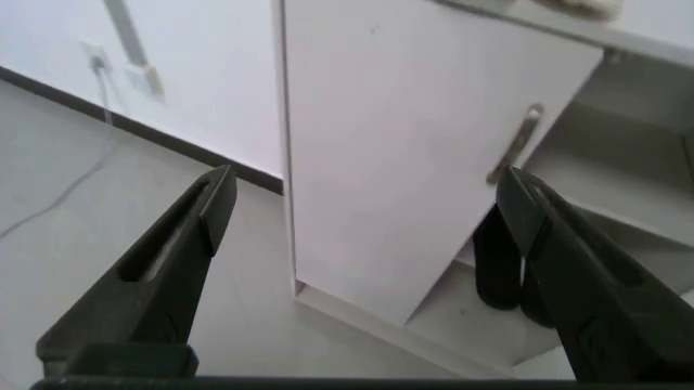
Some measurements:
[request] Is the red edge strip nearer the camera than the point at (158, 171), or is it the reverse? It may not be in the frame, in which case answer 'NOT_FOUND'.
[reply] NOT_FOUND
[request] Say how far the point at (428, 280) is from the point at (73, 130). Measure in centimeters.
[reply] 125.7
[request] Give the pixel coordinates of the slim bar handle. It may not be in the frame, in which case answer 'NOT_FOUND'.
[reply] (513, 143)
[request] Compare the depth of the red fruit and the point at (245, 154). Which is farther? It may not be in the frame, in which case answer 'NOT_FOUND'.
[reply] NOT_FOUND
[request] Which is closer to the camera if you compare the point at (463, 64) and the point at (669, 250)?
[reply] point at (463, 64)
